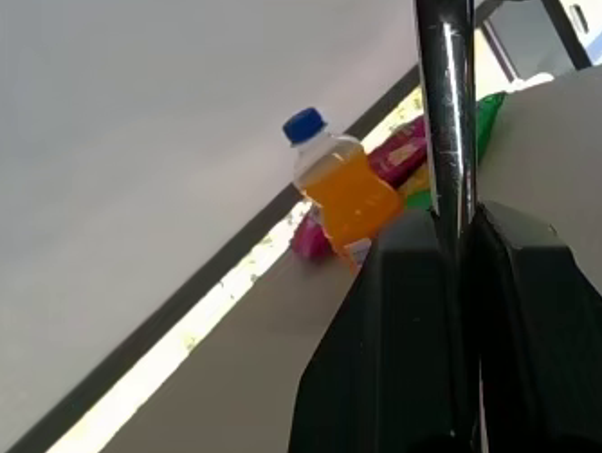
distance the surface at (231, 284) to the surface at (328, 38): 372 mm
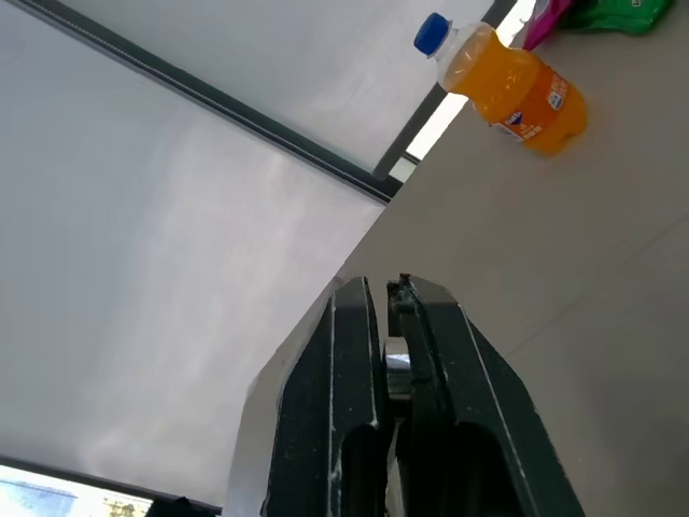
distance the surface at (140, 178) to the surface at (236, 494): 595 mm
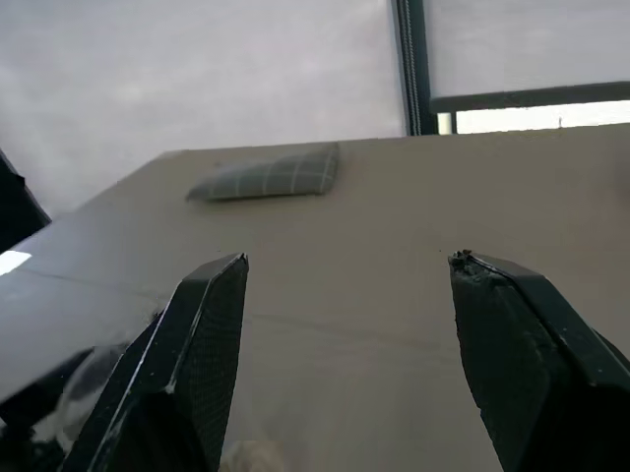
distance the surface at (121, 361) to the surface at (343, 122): 795 mm
